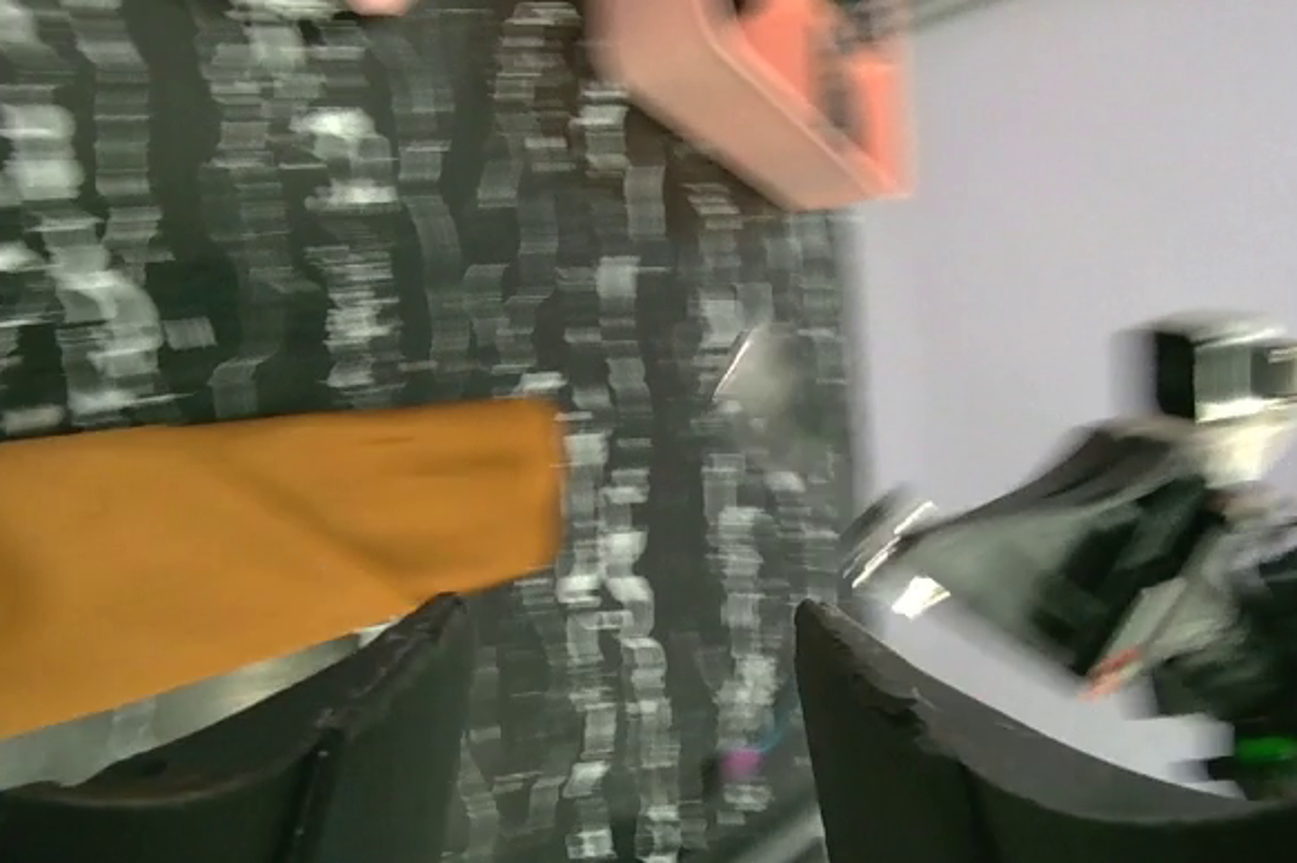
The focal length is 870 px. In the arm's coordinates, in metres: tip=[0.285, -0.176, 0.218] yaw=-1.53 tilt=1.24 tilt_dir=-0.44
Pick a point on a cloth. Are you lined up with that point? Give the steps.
Cloth: pixel (121, 566)
Spot straight below the gripper: (134, 611)
Gap right in the image ≈ -0.005 m
Gap up in the image ≈ 0.014 m
Image right, in the arm's axes = (cos(yaw), sin(yaw)) = (cos(-1.53), sin(-1.53)) = (0.041, -0.999)
Image up, in the arm's axes = (-sin(yaw), cos(yaw)) = (0.999, 0.041)
Move = gap right × image right + gap up × image up = -0.005 × (0.041, -0.999) + 0.014 × (0.999, 0.041) = (0.014, 0.006) m
Goal = tip + move = (0.285, -0.176) + (0.014, 0.006) = (0.299, -0.170) m
Length of the move = √(0.014² + 0.006²) = 0.015 m
Lined up (within 0.02 m)? 0.015 < 0.02, so yes
